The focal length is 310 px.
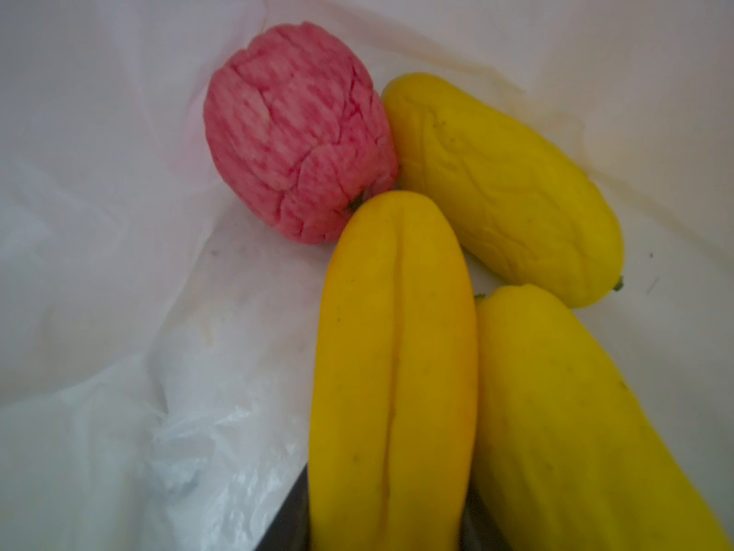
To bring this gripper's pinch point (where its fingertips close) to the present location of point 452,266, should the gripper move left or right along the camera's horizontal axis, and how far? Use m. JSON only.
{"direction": "right", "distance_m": 0.019}

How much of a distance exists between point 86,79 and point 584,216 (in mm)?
254

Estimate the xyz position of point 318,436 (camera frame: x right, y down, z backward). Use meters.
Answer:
(-0.011, 0.034, -0.069)

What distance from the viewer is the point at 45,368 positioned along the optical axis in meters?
0.12

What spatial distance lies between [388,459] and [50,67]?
26.0 cm

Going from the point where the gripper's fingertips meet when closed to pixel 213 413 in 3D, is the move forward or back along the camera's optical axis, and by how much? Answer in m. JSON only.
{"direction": "forward", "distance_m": 0.023}

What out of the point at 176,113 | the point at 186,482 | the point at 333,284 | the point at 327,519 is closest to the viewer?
the point at 327,519

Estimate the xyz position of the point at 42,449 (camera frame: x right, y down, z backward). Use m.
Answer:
(-0.113, 0.057, -0.110)

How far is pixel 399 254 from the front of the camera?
0.08 meters

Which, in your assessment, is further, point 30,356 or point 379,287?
point 30,356

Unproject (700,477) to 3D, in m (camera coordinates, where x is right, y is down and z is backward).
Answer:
(0.131, 0.074, -0.111)

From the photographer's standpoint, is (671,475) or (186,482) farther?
(186,482)

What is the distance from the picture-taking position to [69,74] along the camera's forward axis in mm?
184

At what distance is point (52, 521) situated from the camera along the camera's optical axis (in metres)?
0.10

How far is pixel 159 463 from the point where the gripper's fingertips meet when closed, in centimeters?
7.8

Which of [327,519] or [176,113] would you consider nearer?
[327,519]

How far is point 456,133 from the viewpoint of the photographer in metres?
0.12

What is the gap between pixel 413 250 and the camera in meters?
0.08

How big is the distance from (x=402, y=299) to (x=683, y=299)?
0.16 m

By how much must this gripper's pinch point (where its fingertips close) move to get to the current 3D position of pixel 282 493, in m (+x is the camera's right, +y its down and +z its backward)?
(-0.032, 0.015, -0.013)

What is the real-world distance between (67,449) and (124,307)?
4.9 centimetres

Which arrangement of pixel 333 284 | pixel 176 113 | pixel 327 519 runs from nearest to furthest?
1. pixel 327 519
2. pixel 333 284
3. pixel 176 113

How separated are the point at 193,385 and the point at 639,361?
0.610 feet

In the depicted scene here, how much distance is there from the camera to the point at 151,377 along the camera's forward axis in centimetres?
12.0

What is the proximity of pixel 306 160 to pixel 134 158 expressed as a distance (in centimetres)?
11.8

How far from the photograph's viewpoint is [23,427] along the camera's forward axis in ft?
0.37

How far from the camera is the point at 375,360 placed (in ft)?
0.23
